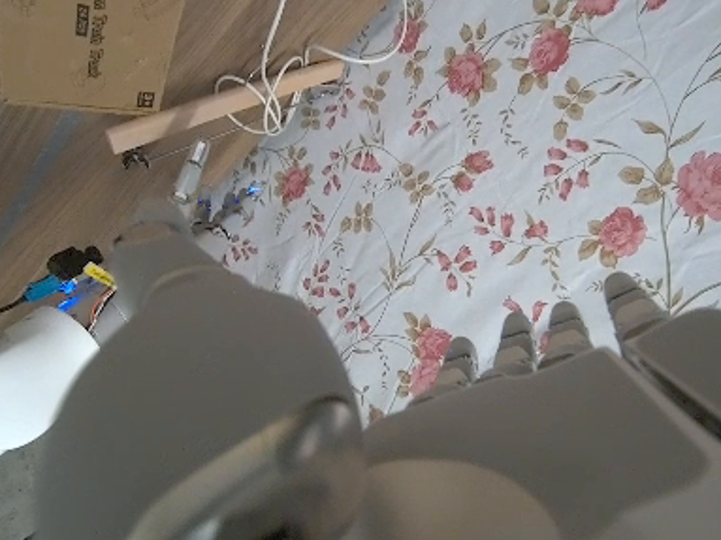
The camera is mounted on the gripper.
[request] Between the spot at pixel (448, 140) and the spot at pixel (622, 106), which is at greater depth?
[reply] The spot at pixel (448, 140)
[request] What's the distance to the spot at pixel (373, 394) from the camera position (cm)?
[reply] 64.3 cm
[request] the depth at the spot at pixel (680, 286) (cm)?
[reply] 41.3 cm
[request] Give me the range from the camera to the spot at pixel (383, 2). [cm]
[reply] 62.1 cm
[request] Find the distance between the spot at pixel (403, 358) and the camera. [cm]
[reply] 61.2 cm
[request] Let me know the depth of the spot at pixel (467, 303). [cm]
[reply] 55.4 cm
